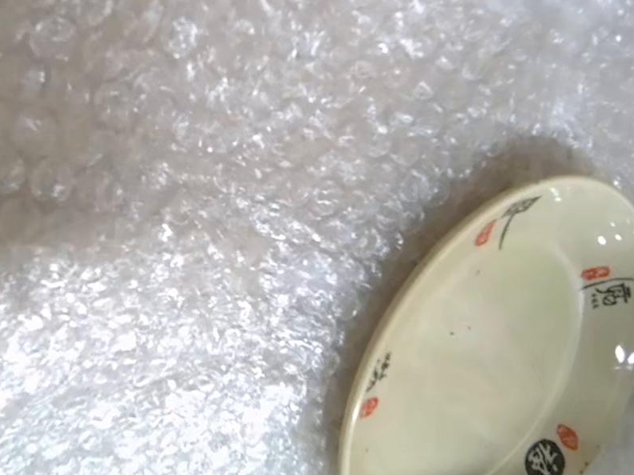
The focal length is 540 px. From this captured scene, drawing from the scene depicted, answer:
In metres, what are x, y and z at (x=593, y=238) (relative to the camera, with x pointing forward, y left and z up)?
(0.228, -0.102, 0.000)

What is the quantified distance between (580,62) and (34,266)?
0.630 feet

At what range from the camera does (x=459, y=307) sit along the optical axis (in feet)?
0.689

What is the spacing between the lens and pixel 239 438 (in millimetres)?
172

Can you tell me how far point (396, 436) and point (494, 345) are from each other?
0.172 ft

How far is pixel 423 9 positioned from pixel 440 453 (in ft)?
0.530

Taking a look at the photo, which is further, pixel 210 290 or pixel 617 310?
pixel 617 310

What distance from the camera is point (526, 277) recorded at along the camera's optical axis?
0.746 ft

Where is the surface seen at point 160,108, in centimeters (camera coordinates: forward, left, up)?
(12.7, 3.9, 3.0)

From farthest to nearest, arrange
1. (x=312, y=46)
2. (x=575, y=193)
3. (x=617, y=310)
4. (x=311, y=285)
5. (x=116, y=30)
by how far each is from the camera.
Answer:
1. (x=617, y=310)
2. (x=575, y=193)
3. (x=311, y=285)
4. (x=312, y=46)
5. (x=116, y=30)

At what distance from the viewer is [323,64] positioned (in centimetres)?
14.9

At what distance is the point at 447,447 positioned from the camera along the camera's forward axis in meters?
0.236

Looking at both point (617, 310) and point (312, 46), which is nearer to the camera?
point (312, 46)

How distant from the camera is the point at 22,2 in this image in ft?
0.341

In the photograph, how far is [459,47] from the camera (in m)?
0.174

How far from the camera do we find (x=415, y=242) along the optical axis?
19.0cm

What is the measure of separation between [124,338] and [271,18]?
8.8 centimetres

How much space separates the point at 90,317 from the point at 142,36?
68 millimetres

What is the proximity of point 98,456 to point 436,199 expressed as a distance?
129 millimetres

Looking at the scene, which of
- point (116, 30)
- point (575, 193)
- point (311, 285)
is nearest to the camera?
point (116, 30)

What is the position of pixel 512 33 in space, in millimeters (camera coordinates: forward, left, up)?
(185, -60, 61)

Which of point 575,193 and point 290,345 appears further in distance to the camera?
point 575,193

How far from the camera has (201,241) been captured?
5.66 inches
